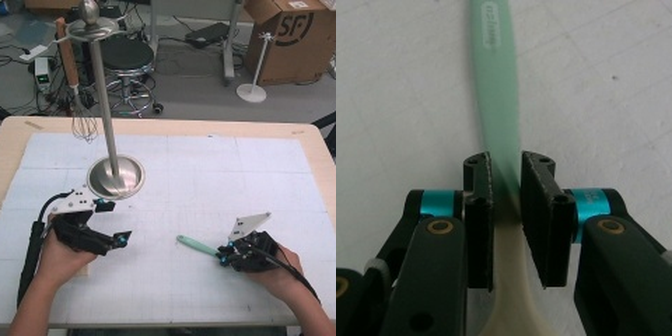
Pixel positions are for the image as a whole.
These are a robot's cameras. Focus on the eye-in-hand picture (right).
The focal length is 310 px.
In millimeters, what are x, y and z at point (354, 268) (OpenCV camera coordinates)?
(-51, 35, 100)

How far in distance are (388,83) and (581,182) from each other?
0.286ft

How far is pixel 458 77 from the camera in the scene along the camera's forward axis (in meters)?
0.126

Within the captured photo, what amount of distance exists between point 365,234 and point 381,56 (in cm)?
7.5

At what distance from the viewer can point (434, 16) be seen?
0.135m

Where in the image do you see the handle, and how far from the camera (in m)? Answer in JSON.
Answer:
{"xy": [496, 84], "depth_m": 0.125}

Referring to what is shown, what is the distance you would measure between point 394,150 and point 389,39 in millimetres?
52

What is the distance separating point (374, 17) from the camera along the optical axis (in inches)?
5.20

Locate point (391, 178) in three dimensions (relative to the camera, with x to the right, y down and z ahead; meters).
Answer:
(-0.042, 0.004, 0.111)

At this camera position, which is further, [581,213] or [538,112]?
[538,112]

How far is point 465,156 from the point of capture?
0.380ft

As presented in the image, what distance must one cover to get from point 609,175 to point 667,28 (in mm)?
76

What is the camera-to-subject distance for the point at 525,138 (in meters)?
0.115

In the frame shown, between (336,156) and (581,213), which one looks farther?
(336,156)

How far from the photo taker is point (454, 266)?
54mm

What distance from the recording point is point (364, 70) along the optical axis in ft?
0.405

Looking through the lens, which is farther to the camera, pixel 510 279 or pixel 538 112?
pixel 538 112

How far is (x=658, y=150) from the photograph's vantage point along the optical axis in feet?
0.402
